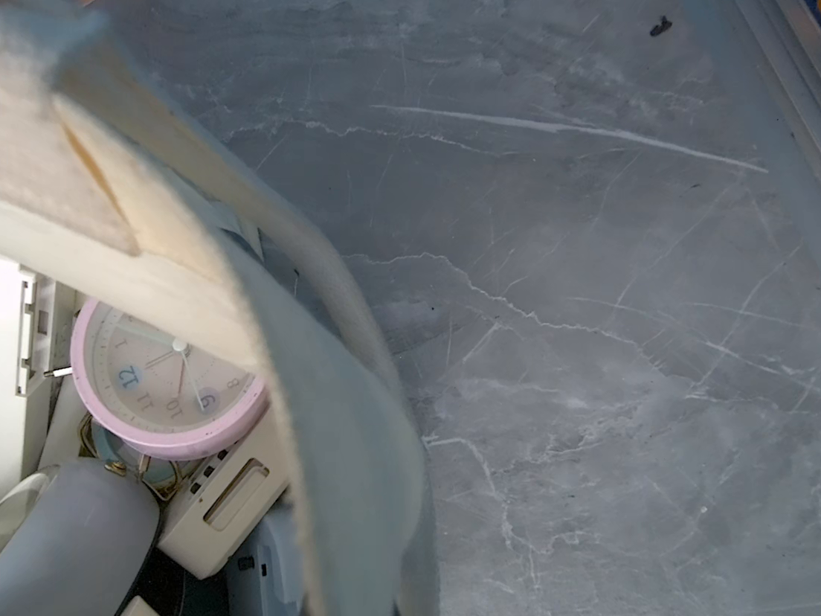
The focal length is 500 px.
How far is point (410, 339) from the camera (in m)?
0.316
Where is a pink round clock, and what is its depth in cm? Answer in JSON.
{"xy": [163, 394], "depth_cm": 22.7}
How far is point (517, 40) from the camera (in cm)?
32.6
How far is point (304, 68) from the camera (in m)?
0.367
